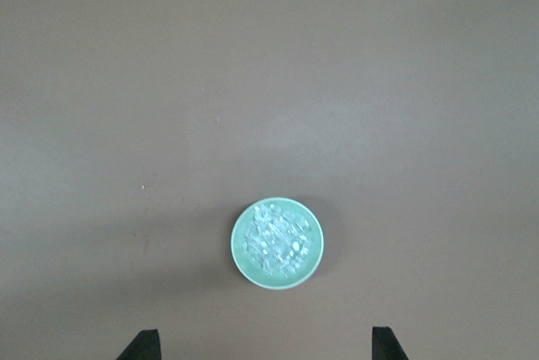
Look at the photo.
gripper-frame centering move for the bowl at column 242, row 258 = 0.058 m left / 0.066 m down
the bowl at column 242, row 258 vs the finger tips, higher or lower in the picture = higher
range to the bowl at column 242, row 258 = 0.542 m
